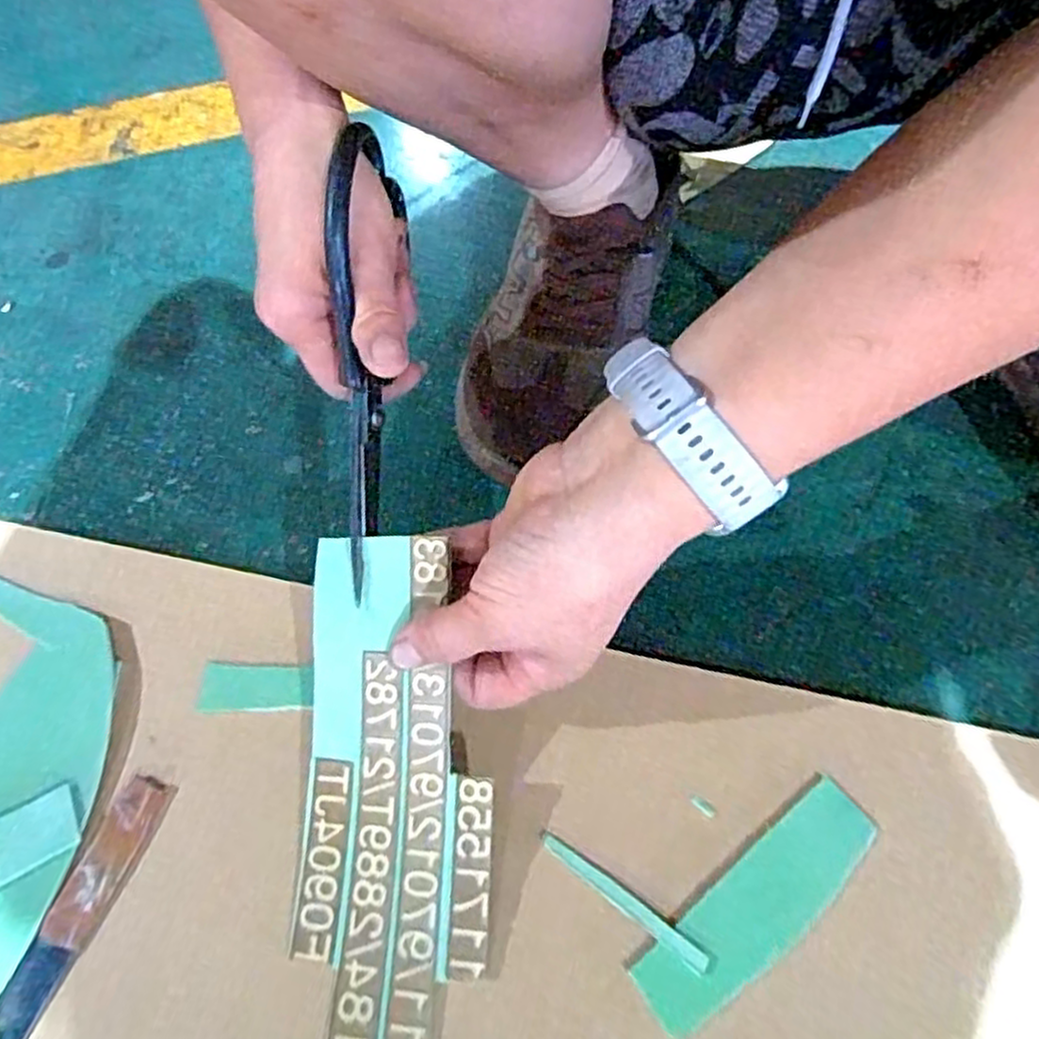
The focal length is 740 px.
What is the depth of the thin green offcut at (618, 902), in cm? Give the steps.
Opposite edges: (542, 834), (708, 970)
Actual span ≈ 8.0 cm
Apparent span = √((708 − 542)² + (970 − 834)²) = 215 px
Depth = focal length × actual span ÷ apparent span = 740 × 8.0 ÷ 215 = 27.5 cm
